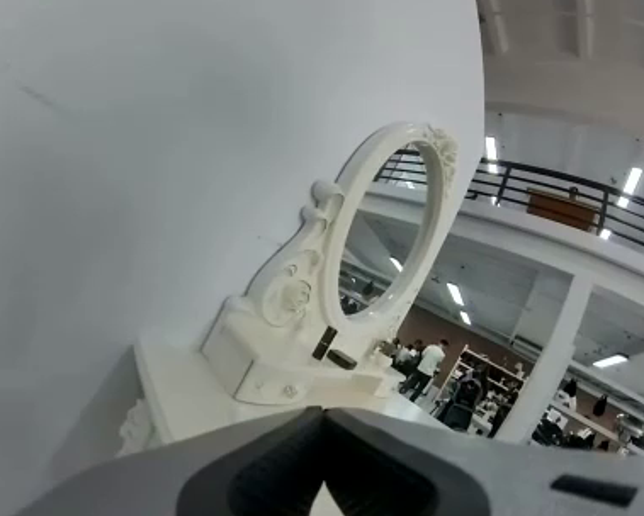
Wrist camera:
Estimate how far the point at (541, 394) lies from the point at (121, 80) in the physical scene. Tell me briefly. A string stretched from the point at (121, 80) to the point at (541, 394) would measure 299.6 cm.
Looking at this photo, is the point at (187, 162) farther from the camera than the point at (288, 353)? nope
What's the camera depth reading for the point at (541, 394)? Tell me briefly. From the lens, the point at (541, 394) is about 167.1 cm away.
